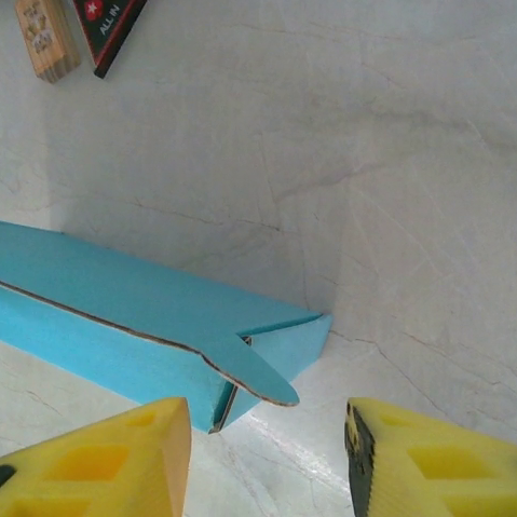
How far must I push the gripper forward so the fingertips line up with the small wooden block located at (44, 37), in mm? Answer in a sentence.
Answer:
The fingertips would draw level with the small wooden block located at (44, 37) after a forward move of 258mm.
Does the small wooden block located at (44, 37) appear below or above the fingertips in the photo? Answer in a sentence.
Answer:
In the photo, the small wooden block located at (44, 37) is above the fingertips.
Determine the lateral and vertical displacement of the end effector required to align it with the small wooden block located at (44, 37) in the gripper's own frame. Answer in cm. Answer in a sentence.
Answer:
Aligning the claw with the small wooden block located at (44, 37) in the gripper's frame takes 15.1cm to the left and 8.3cm up.
